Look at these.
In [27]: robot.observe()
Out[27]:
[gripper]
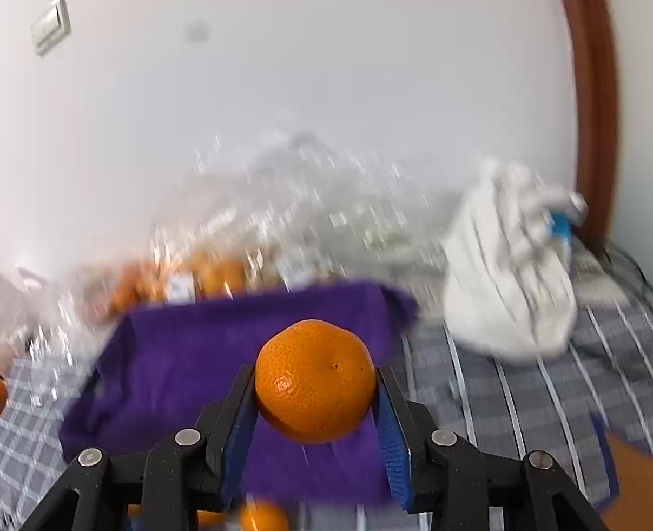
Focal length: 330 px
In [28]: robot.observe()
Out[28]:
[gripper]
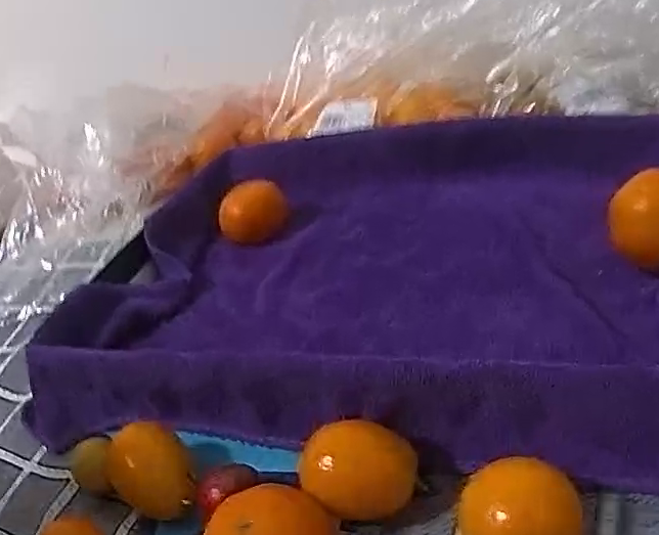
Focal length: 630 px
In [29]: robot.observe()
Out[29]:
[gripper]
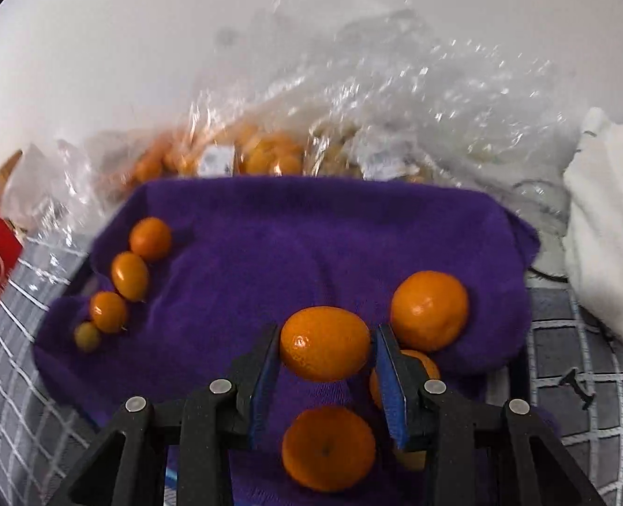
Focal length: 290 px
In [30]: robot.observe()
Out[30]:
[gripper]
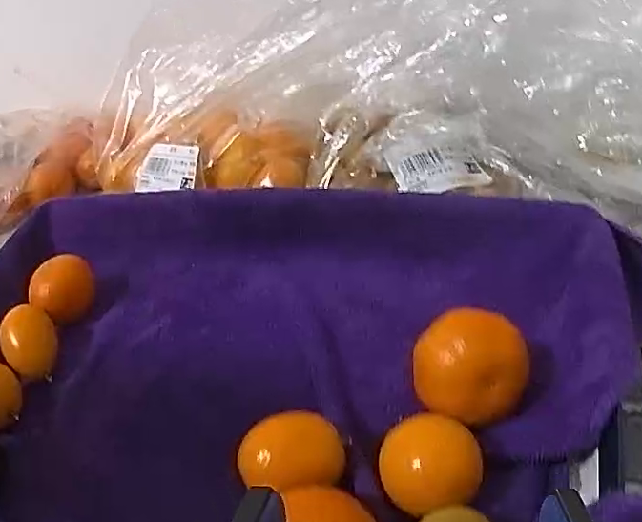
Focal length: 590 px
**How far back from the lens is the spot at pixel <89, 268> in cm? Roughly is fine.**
31

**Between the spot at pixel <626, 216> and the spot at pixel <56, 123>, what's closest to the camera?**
spot at pixel <626, 216>

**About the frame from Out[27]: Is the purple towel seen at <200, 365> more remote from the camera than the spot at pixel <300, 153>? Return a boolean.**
false

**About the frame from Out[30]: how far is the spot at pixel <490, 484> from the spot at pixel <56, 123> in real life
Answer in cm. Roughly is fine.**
43

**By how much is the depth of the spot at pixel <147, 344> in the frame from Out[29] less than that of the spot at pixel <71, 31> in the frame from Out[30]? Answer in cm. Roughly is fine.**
29

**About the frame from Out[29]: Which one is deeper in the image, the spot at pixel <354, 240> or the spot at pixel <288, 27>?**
spot at pixel <288, 27>

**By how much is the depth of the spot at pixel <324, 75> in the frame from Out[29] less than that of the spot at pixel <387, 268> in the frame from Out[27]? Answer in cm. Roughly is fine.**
14

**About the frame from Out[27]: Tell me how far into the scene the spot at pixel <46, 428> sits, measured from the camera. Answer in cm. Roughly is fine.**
27

